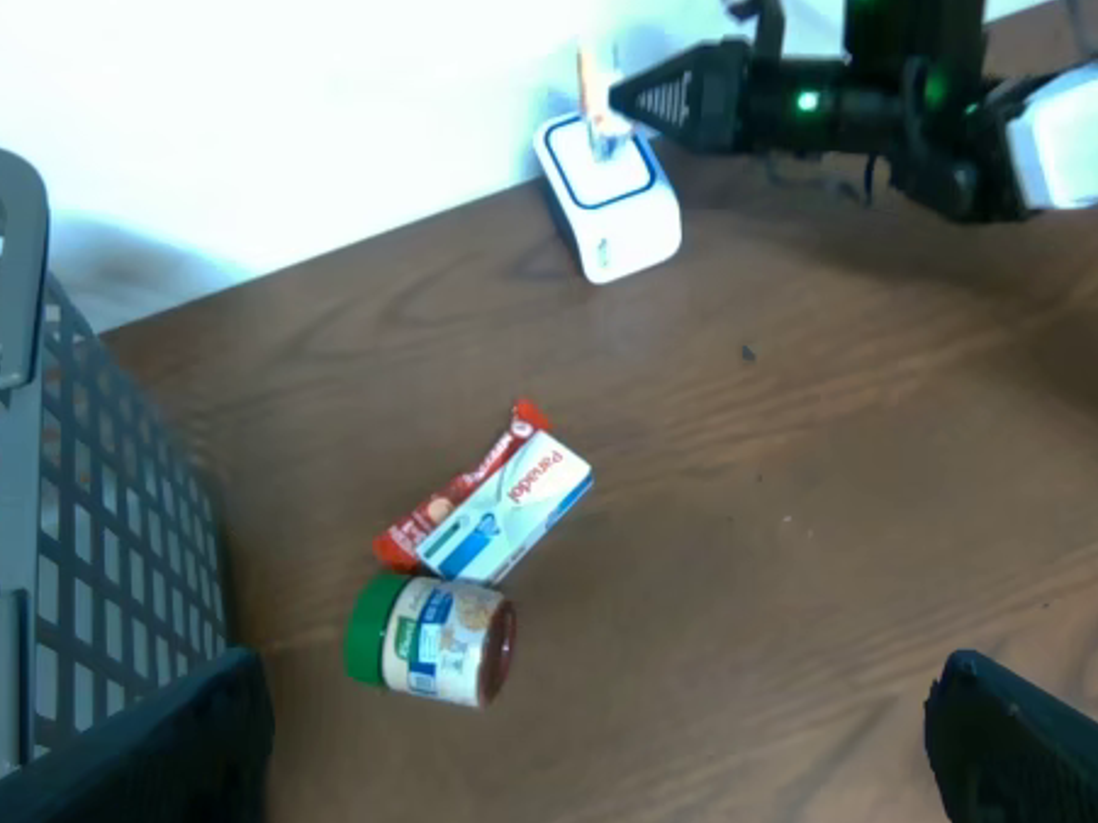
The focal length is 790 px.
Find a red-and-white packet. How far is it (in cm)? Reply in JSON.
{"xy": [395, 546], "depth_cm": 53.9}
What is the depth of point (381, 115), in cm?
64.0
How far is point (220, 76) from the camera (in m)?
0.569
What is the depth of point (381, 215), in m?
0.714
